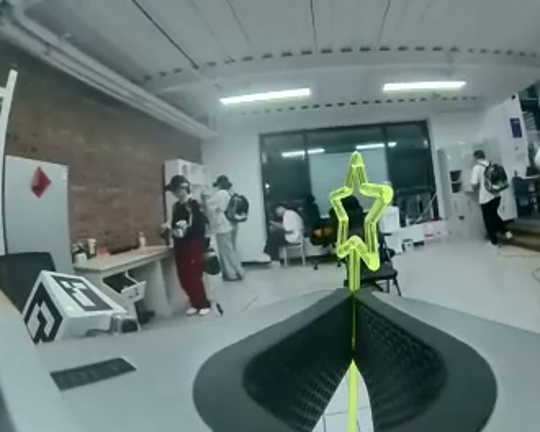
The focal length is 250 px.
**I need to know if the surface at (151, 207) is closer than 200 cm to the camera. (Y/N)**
N.

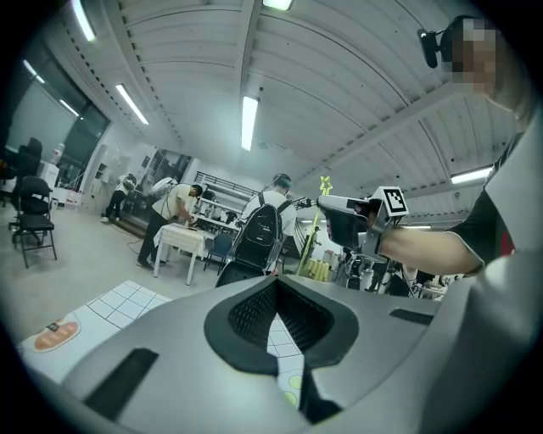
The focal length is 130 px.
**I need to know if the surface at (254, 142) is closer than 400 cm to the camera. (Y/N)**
Y.

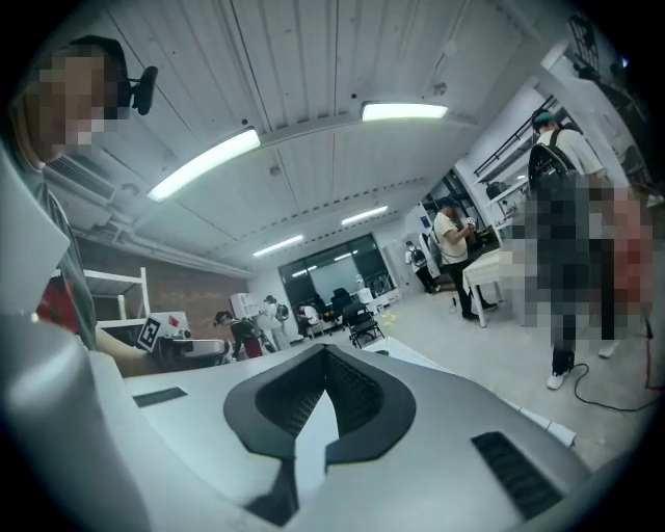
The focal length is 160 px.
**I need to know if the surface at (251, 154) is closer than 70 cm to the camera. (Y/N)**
N.

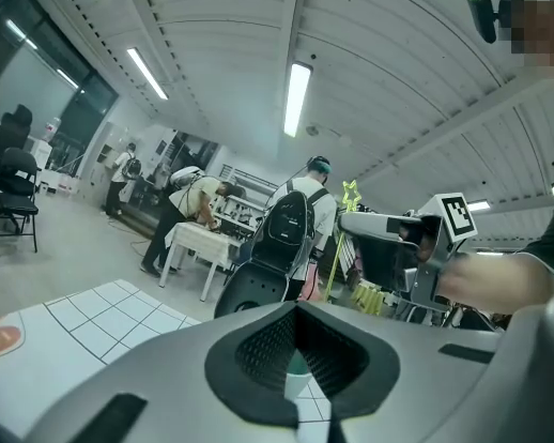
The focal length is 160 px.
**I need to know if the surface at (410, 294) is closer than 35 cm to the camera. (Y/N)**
Y.

